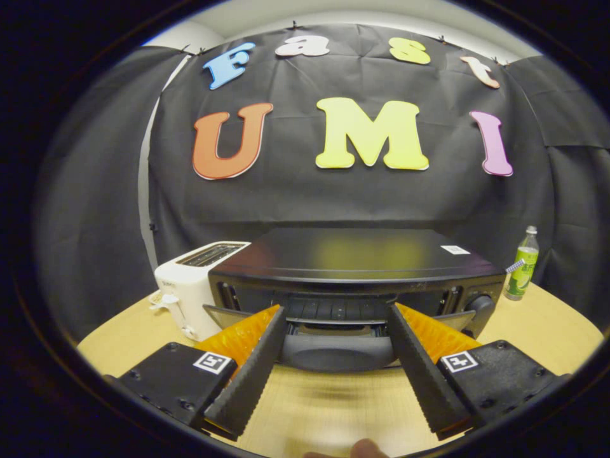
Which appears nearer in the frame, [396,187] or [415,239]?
[415,239]

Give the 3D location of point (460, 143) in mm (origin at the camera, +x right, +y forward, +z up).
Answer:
(497, 471, 339)

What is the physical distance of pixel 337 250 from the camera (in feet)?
0.805

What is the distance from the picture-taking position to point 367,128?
0.537 m

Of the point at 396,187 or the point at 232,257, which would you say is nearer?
the point at 232,257

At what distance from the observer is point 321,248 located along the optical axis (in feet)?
0.847

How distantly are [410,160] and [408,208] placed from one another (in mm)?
170

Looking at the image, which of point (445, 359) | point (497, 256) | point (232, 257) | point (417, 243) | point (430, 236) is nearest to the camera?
point (445, 359)

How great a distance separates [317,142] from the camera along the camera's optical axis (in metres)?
0.561

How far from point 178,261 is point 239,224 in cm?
31.2

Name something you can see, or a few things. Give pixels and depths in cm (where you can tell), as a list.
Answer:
- dark handle (337, 351)
- white slot toaster (194, 286): 22.6 cm
- wooden table (562, 331)
- black toaster oven (352, 257): 21.5 cm
- control knob (481, 304): 12.5 cm
- green bottle (527, 270)

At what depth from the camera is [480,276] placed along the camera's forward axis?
0.434 feet

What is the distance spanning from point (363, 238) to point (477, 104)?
33.04 inches

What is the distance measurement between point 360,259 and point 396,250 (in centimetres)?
6.0

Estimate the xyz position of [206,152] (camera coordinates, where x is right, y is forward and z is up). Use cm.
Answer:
(-35.1, 59.9, 29.8)

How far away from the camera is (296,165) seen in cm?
57.2

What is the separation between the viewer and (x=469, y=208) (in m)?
0.484

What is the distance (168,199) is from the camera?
633 millimetres
